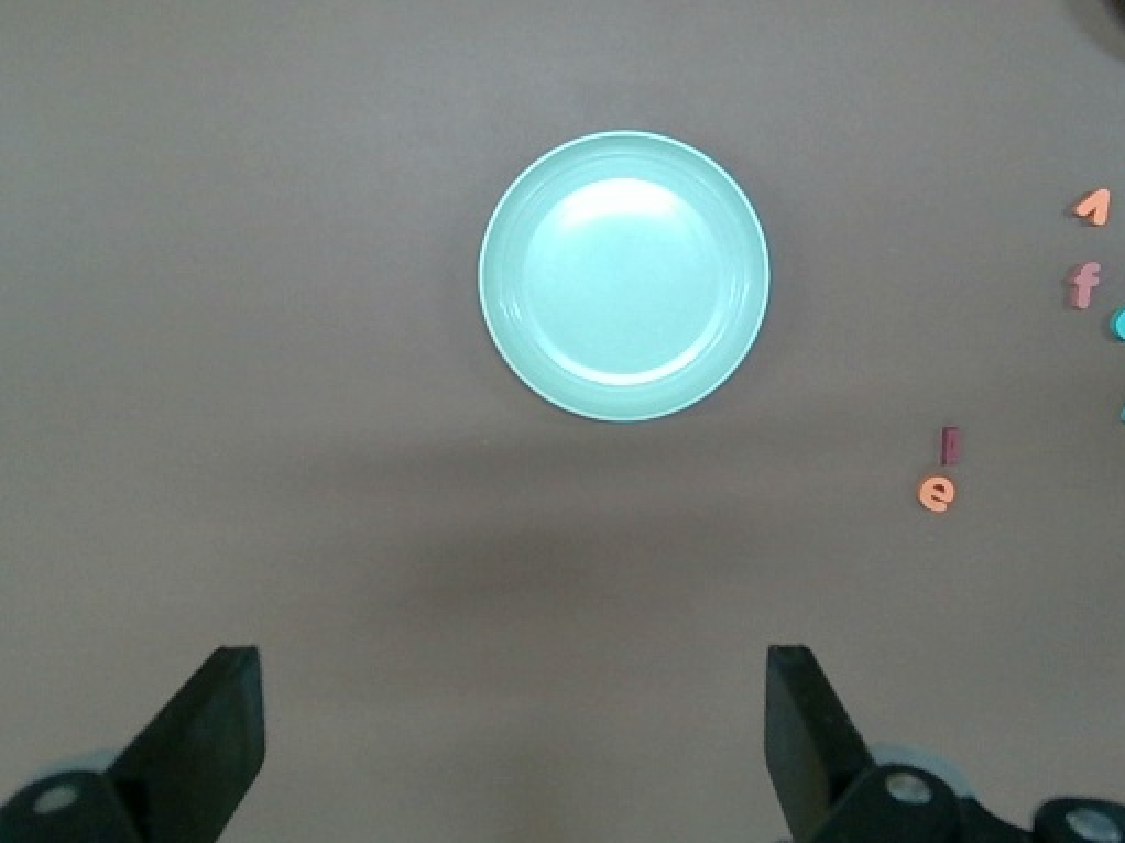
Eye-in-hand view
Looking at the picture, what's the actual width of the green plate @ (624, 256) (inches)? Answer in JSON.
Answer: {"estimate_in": 7.7}
